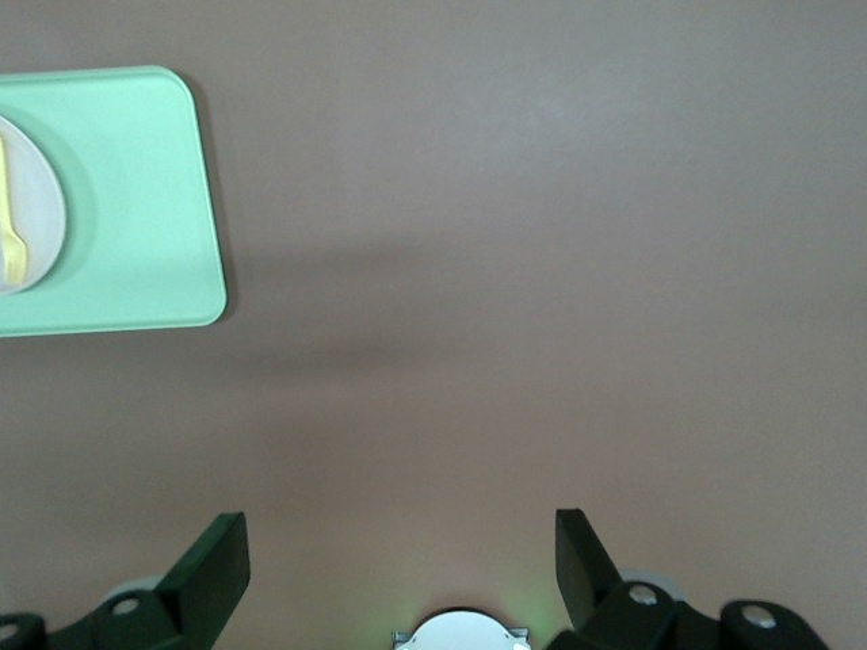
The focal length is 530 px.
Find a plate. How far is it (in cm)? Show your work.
Pixel: (37, 206)
Edges: (33, 142), (33, 285)
Apparent span = 285 - 142 = 143 px
Real span ≈ 14.9 cm
Depth = focal length * real span / apparent span = 530 * 14.9 / 143 = 55.2 cm
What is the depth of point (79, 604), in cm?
70.6
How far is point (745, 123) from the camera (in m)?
0.53
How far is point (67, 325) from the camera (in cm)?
59.2
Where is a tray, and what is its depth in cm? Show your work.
Pixel: (137, 267)
Edges: (99, 71), (114, 329)
Apparent span = sqrt((114 - 99)^2 + (329 - 71)^2) = 258 px
Real span ≈ 27.0 cm
Depth = focal length * real span / apparent span = 530 * 27.0 / 258 = 55.5 cm
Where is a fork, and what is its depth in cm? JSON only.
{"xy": [14, 247], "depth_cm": 55.9}
